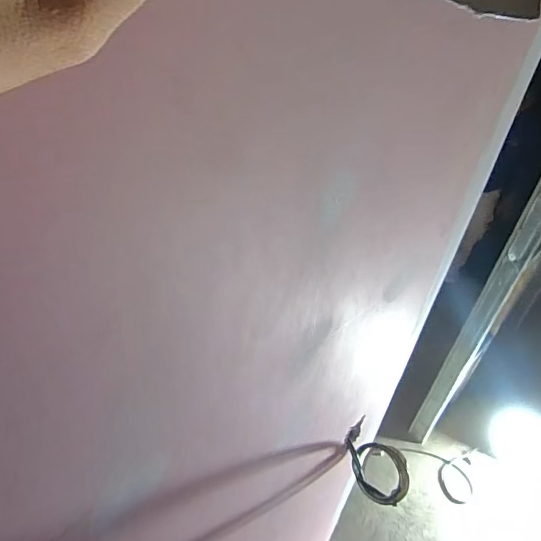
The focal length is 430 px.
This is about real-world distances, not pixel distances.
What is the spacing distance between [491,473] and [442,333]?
80.3 cm

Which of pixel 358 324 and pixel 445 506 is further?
pixel 445 506

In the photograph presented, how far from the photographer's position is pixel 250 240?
1.064 ft

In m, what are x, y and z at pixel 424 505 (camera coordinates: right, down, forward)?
(0.759, 1.157, 2.104)

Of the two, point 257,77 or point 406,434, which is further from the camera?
point 406,434

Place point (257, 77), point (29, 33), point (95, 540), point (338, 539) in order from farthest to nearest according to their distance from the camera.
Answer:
point (338, 539), point (95, 540), point (257, 77), point (29, 33)

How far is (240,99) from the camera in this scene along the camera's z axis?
295 millimetres

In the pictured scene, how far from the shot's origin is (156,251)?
31.0cm

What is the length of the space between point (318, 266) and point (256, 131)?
0.419 ft

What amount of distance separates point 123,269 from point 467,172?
1.417 ft

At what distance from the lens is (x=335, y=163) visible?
0.329 metres

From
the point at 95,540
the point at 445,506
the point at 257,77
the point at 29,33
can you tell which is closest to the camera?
the point at 29,33

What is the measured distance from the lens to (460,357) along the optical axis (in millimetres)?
1975

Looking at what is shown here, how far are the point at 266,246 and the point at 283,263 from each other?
2.1cm

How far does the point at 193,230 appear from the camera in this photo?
12.44 inches

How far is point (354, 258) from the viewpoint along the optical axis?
419 mm

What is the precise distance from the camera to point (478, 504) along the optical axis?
2.129 meters

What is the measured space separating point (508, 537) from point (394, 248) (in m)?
2.200

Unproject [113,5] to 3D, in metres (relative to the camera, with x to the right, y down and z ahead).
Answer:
(-0.039, -0.067, 0.107)

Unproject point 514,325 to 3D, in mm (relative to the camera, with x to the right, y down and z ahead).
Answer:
(1223, 275, 2147)

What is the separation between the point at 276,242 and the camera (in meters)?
0.328

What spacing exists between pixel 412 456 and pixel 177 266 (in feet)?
7.755

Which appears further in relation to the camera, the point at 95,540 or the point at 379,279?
the point at 379,279
